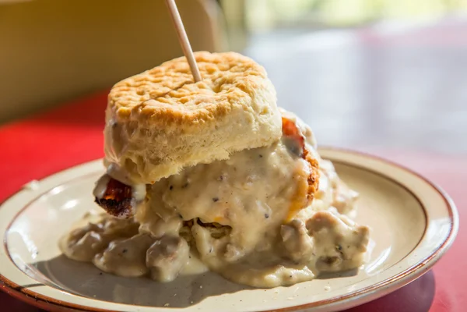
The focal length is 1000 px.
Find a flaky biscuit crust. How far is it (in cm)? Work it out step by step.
Location: (188, 115)
Endpoints: (106, 140), (274, 90)
Apparent size = √((274 − 106)² + (140 − 90)²) = 175 px
Actual size ≈ 8.5 cm
Depth = focal length × actual size / apparent size = 1000 × 8.5 / 175 = 48.6 cm
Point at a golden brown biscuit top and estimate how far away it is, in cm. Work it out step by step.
Location: (186, 95)
Endpoints: (110, 106), (265, 73)
Apparent size = √((265 − 110)² + (106 − 73)²) = 158 px
Actual size ≈ 8.0 cm
Depth = focal length × actual size / apparent size = 1000 × 8.0 / 158 = 50.6 cm
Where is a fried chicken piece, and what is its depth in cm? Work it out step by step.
Location: (302, 153)
Endpoints: (285, 117), (314, 196)
Apparent size = √((314 − 285)² + (196 − 117)²) = 84 px
Actual size ≈ 4.3 cm
Depth = focal length × actual size / apparent size = 1000 × 4.3 / 84 = 51.2 cm
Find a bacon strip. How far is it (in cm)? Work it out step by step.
Location: (117, 200)
Endpoints: (109, 181), (126, 218)
Apparent size = √((126 − 109)² + (218 − 181)²) = 41 px
Actual size ≈ 2.0 cm
Depth = focal length × actual size / apparent size = 1000 × 2.0 / 41 = 48.8 cm
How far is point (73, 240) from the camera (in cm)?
52.3
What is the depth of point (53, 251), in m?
0.521
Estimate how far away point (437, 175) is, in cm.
61.6
